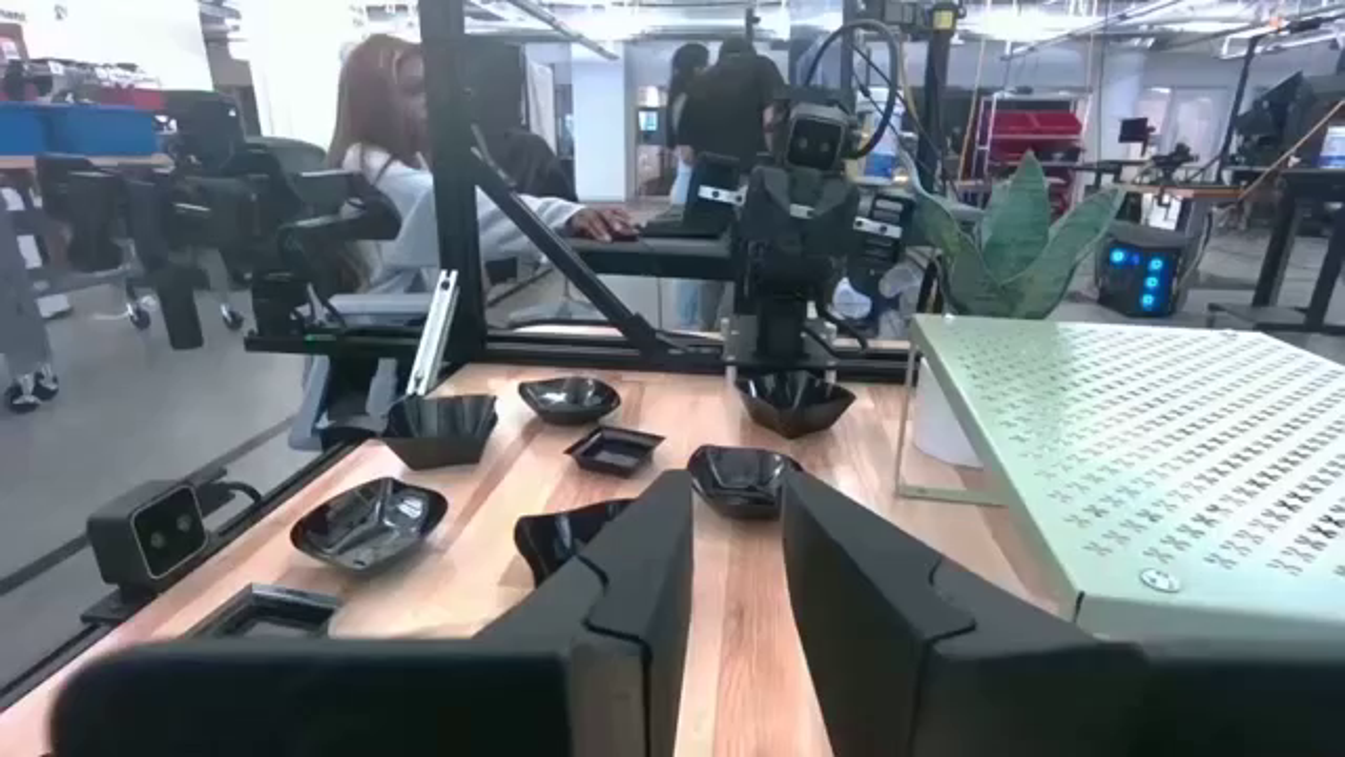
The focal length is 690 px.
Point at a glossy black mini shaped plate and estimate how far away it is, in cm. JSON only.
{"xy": [366, 526], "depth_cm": 42.3}
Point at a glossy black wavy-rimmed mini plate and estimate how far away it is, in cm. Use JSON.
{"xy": [736, 472], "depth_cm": 49.3}
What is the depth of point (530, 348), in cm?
81.3
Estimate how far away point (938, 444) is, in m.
0.567
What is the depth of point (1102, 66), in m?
4.000
